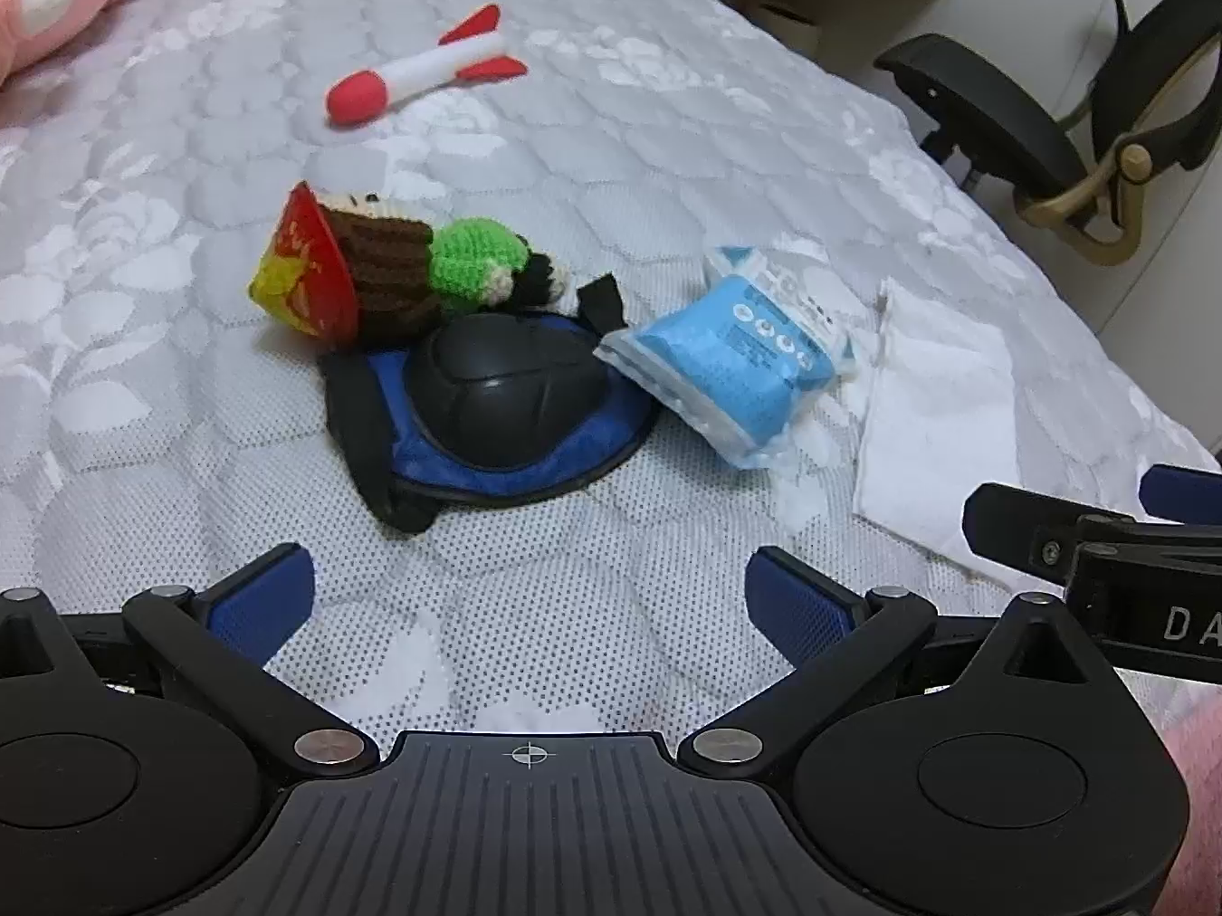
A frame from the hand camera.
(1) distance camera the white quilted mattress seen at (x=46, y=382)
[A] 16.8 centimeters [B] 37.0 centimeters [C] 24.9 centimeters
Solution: C
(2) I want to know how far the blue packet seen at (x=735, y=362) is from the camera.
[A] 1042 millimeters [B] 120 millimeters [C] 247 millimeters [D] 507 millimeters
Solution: C
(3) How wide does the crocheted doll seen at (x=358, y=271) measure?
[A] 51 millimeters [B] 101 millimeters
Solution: A
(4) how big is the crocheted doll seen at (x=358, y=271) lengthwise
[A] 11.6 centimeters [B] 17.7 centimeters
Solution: A
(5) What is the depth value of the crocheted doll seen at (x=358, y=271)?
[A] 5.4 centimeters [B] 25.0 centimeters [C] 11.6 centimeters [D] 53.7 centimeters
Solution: B
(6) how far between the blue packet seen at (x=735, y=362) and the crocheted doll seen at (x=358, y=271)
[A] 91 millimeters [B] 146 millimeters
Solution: B
